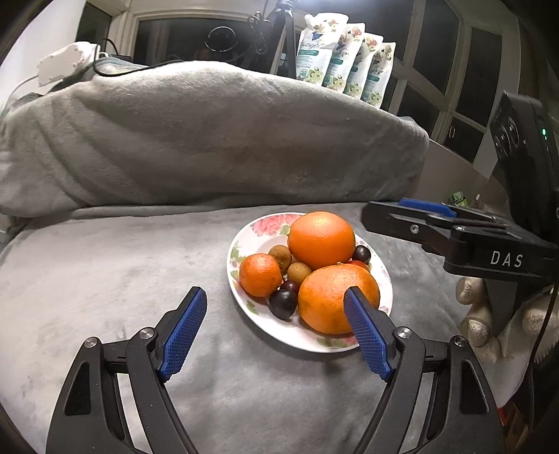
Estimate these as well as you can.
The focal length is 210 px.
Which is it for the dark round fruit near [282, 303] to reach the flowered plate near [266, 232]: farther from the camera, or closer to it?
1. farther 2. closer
1. farther
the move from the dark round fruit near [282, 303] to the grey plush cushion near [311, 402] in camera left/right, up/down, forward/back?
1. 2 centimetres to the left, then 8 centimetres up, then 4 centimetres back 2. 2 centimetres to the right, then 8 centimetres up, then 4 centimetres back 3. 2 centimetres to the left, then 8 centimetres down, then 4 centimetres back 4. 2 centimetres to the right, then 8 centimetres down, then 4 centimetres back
4. 2 centimetres to the right, then 8 centimetres down, then 4 centimetres back
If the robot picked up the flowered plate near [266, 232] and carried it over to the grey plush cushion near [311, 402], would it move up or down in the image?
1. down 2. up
1. down
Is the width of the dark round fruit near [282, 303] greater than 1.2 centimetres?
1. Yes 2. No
1. Yes
